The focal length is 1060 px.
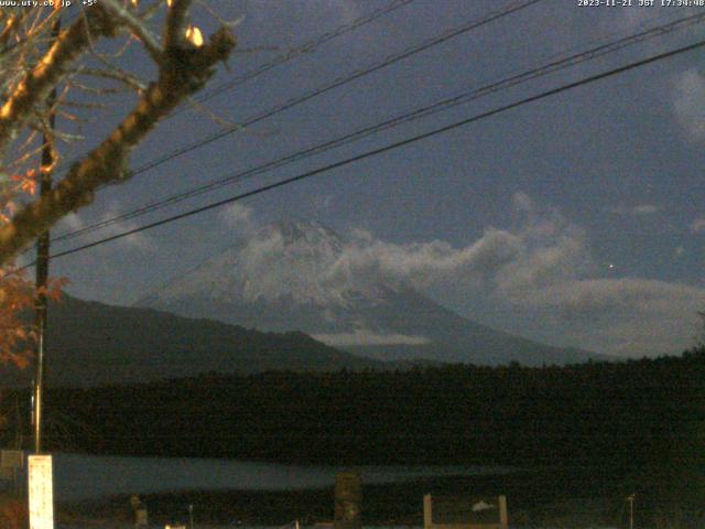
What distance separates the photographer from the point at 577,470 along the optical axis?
143 ft

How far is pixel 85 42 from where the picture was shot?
6.27 meters

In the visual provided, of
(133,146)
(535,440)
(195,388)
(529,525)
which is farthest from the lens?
(195,388)

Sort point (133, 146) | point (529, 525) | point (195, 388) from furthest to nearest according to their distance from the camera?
1. point (195, 388)
2. point (529, 525)
3. point (133, 146)

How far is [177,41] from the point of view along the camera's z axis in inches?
211

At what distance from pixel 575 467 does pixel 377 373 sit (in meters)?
18.3

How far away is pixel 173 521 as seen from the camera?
2664cm

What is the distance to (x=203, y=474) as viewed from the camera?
48.3 meters

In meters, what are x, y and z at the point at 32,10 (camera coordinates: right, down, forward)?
(-2.39, -1.90, 7.93)

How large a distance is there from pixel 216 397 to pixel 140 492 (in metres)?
27.4

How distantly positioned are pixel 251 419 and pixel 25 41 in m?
56.1

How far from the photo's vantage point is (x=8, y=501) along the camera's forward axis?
2094 cm

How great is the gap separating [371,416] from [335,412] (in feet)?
9.11

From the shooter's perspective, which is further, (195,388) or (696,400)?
(195,388)

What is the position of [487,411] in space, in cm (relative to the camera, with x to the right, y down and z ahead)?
(691, 753, 5428)

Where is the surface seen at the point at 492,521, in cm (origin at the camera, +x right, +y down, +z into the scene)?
(212, 389, 1602)

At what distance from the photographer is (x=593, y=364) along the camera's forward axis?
5256 centimetres

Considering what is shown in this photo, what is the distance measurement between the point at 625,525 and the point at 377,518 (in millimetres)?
7311

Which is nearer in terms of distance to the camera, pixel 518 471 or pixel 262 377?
pixel 518 471

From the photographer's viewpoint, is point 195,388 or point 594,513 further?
point 195,388

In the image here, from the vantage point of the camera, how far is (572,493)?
115 ft

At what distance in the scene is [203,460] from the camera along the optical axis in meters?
59.0

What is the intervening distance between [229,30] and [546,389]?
48647 mm
